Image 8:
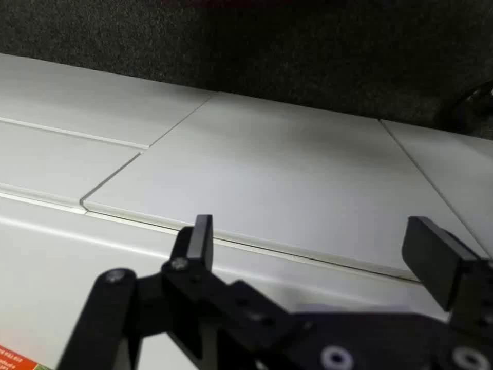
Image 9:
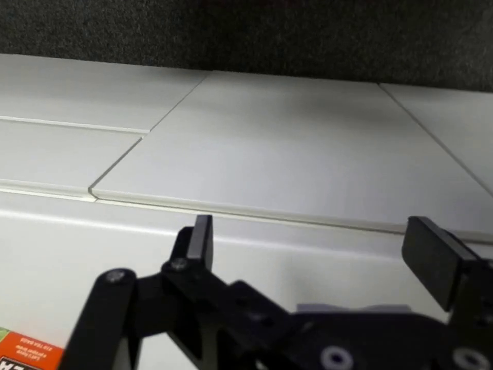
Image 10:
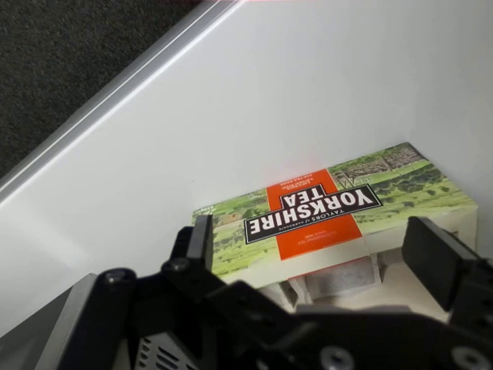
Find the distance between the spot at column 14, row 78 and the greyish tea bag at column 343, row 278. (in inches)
The distance is about 46.9 inches.

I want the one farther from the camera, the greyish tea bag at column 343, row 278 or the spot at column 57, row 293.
The spot at column 57, row 293 is more distant.

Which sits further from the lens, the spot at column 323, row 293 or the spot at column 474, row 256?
The spot at column 323, row 293 is deeper.

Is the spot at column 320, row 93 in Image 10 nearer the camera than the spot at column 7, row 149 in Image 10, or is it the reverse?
The spot at column 320, row 93 in Image 10 is closer to the camera.

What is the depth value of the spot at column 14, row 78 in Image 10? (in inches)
I'd estimate 45.4 inches.

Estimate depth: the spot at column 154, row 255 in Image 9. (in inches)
Approximately 13.2 inches.

